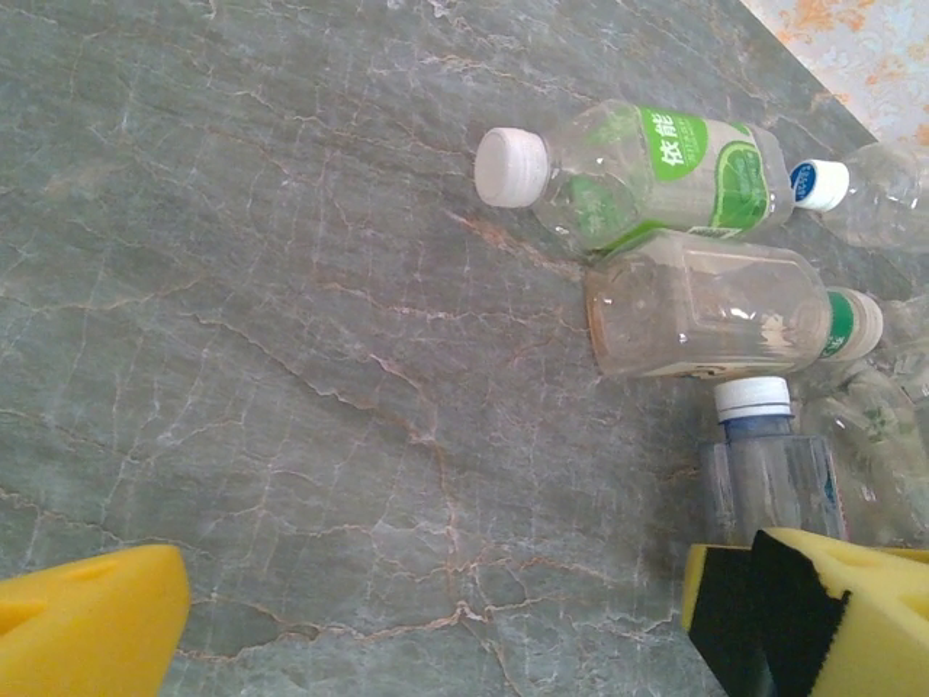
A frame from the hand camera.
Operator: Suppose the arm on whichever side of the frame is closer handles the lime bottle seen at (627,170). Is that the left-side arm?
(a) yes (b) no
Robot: b
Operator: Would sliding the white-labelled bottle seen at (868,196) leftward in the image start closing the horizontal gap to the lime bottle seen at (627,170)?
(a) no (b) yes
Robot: b
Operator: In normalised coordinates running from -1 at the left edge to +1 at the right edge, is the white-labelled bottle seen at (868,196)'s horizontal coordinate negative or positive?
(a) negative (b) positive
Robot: b
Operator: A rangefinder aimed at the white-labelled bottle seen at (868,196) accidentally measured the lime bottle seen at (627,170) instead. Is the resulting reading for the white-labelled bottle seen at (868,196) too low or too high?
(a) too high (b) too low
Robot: b
